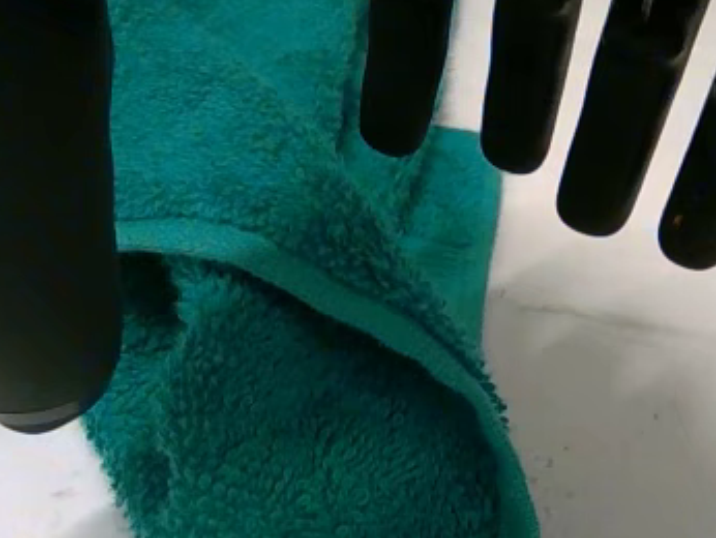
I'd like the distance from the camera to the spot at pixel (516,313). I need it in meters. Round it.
about 0.20 m

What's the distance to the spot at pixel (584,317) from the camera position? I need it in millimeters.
about 205 mm

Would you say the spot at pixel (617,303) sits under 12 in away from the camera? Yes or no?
yes

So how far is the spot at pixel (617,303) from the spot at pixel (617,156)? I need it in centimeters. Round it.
about 7 cm

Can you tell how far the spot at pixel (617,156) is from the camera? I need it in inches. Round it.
about 6 in

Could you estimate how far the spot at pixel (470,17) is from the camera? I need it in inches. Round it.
about 15 in

